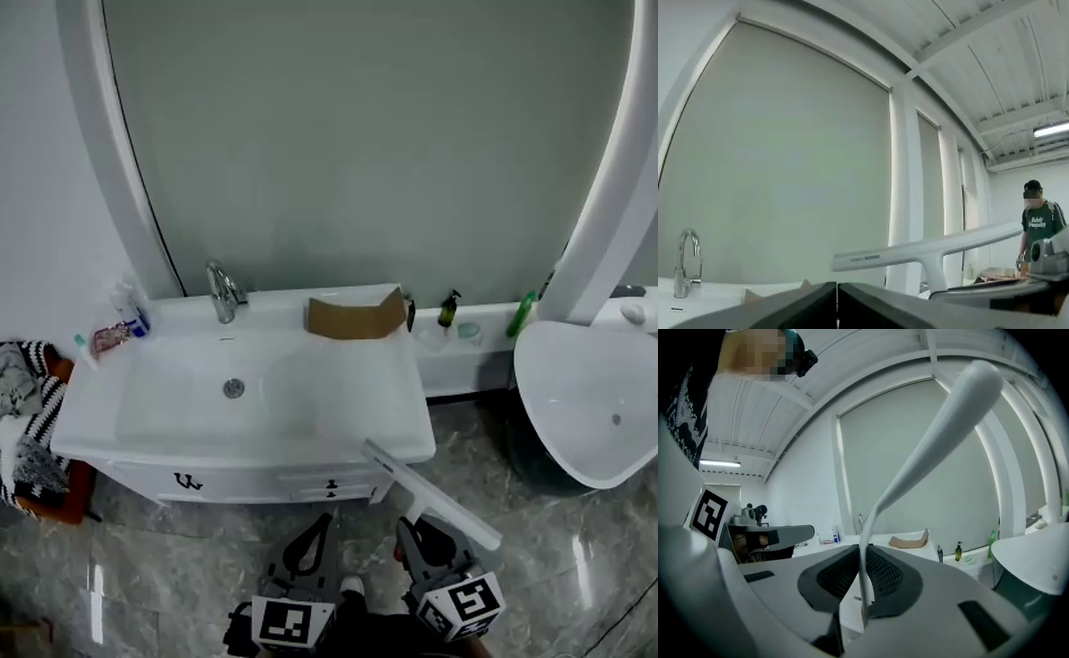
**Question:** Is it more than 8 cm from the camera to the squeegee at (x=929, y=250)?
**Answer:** yes

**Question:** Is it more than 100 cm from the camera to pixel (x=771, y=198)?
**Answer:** no

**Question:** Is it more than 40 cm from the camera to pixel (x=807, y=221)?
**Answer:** yes

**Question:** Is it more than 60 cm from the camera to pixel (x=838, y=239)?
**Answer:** yes

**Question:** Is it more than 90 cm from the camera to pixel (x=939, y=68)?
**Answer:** yes

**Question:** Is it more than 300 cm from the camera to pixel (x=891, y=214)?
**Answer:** no

